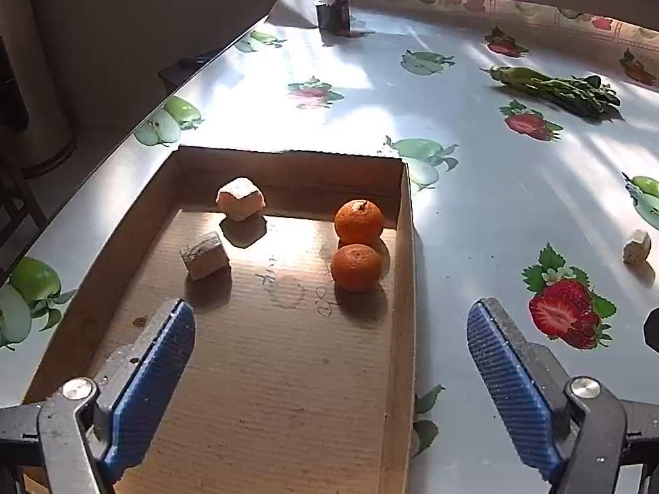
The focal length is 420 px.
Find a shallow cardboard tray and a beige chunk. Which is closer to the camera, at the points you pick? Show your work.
Shallow cardboard tray: at (275, 467), depth: about 18.3 cm
Beige chunk: at (241, 199), depth: about 31.2 cm
Depths: 18.3 < 31.2
Closer to the camera: shallow cardboard tray
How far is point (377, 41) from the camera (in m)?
0.641
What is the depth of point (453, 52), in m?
0.602
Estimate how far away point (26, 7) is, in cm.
132.6
